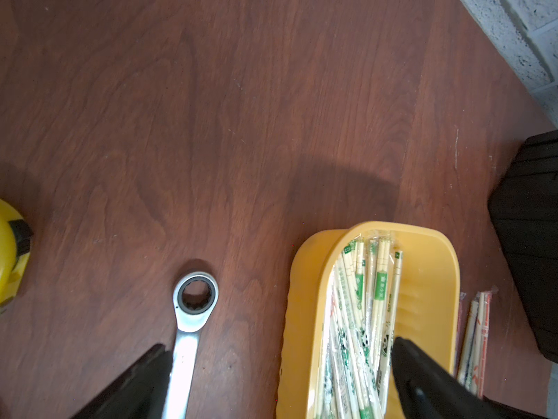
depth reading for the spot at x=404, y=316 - 255 mm
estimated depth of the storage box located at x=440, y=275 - 233 mm
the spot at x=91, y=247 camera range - 152 mm
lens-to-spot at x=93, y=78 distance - 152 mm
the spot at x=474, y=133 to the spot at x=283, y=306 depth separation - 133 mm
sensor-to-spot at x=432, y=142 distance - 301 mm
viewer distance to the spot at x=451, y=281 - 227 mm
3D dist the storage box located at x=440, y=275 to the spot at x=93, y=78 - 325 mm
